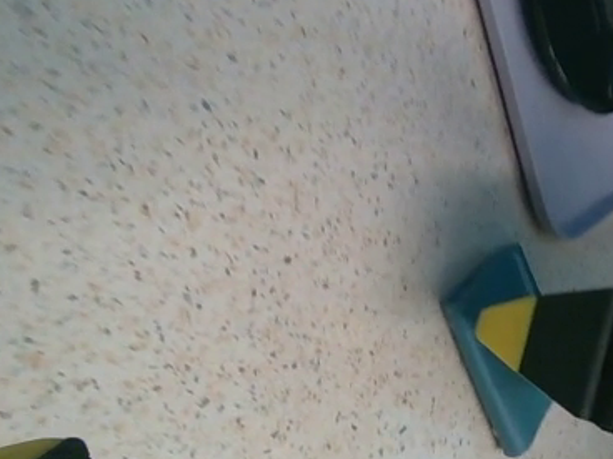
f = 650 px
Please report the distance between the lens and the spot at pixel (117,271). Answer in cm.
approximately 24.6 cm
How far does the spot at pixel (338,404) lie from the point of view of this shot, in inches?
approximately 12.0 in
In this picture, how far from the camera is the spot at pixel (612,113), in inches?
approximately 18.2 in
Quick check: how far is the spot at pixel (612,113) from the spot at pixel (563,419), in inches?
approximately 9.0 in
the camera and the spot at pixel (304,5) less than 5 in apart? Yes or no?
no
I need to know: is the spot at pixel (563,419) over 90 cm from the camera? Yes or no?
no
